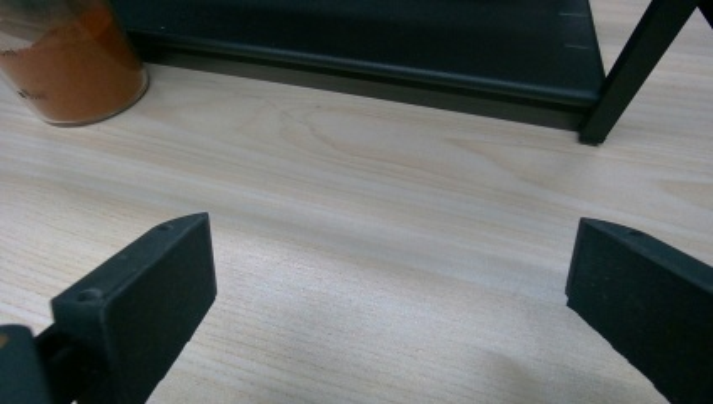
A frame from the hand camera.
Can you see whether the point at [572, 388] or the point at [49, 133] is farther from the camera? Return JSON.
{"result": "point at [49, 133]"}
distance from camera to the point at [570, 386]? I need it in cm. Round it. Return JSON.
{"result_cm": 10}
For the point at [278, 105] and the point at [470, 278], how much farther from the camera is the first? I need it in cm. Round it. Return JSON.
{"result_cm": 6}
